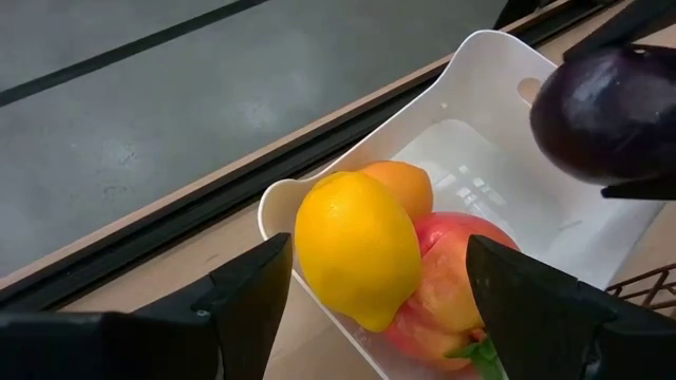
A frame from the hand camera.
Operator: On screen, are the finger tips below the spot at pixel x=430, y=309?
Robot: no
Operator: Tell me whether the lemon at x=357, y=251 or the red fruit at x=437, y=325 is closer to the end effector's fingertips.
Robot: the lemon
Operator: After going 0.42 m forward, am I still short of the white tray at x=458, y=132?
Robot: no
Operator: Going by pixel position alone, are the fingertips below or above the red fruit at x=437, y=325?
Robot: above
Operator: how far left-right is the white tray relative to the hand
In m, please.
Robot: right by 0.085 m
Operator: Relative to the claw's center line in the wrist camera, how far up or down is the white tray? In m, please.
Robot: up by 0.007 m
